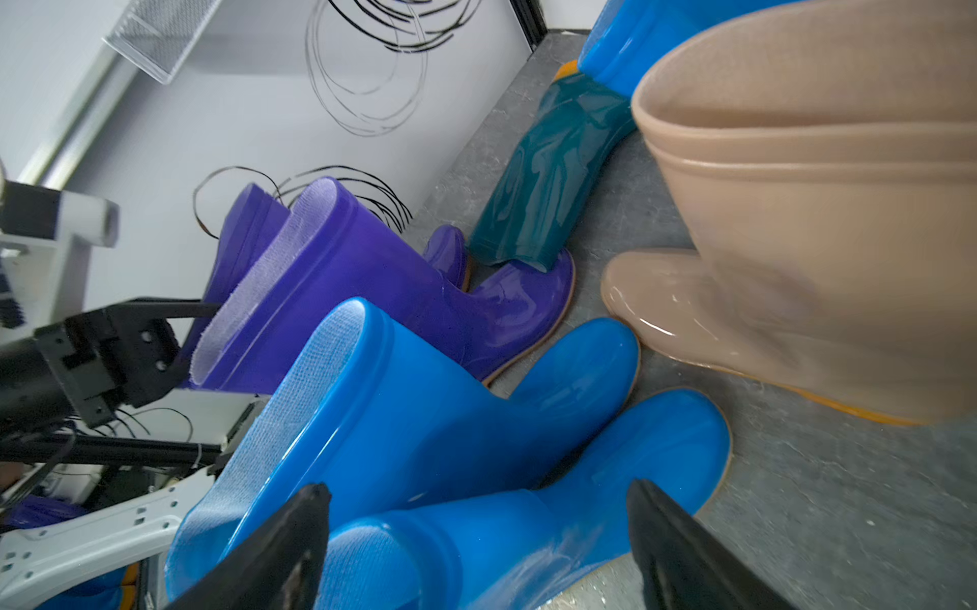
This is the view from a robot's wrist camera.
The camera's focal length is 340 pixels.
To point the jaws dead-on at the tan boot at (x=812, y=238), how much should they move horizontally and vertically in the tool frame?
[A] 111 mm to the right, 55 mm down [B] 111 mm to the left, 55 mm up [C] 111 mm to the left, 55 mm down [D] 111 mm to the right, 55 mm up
[D]
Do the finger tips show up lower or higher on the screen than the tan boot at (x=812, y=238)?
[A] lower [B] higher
[A]
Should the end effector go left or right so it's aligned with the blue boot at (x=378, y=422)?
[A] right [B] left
[B]
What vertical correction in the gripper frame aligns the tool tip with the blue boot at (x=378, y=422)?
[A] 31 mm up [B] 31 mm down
[B]
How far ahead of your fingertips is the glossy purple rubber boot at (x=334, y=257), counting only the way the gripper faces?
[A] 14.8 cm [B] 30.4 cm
[A]
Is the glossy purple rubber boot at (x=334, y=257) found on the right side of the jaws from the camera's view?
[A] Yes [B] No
[B]
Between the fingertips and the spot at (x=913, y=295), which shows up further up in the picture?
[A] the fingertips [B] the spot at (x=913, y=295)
[B]
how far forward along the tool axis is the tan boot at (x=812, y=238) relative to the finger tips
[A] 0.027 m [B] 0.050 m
[B]
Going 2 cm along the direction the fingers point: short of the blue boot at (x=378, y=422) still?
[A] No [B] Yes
[B]
